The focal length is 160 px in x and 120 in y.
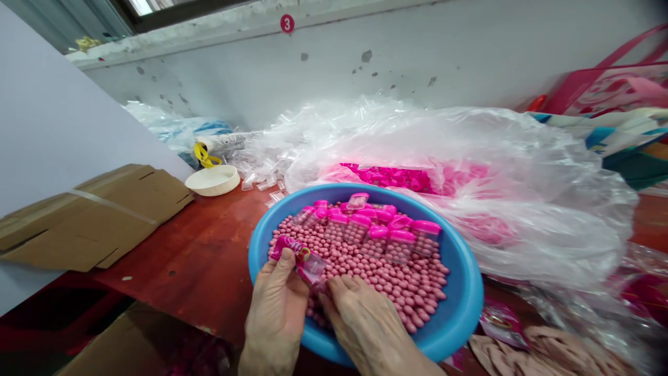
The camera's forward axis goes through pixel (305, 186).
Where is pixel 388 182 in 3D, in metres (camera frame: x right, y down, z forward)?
(0.228, -0.016, 0.454)

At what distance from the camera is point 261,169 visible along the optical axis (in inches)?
23.72

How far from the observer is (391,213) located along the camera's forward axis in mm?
324

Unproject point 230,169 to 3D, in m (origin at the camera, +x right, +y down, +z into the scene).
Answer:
(-0.280, -0.088, 0.612)

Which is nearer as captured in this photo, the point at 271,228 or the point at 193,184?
the point at 271,228

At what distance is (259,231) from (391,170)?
40.7 cm

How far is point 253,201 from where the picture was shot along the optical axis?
0.520 meters

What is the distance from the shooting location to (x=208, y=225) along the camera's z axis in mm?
457

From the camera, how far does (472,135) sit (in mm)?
287

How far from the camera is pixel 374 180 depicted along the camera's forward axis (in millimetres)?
445

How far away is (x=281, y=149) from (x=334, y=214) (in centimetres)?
39.7

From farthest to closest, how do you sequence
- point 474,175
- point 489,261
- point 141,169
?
point 141,169 → point 474,175 → point 489,261

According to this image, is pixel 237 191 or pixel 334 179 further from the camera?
pixel 237 191

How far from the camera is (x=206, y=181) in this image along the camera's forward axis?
62.5 cm

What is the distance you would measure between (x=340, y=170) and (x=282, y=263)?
0.306 meters

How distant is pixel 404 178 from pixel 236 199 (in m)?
0.515

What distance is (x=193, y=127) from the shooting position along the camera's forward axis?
613 mm

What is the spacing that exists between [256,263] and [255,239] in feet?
0.155

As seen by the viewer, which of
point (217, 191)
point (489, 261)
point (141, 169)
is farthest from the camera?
point (217, 191)

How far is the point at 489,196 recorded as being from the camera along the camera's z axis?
11.45 inches

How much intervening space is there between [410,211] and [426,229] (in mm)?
51

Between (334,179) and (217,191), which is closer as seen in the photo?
(334,179)

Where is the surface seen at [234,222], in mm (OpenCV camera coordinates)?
(-201, 131, 458)
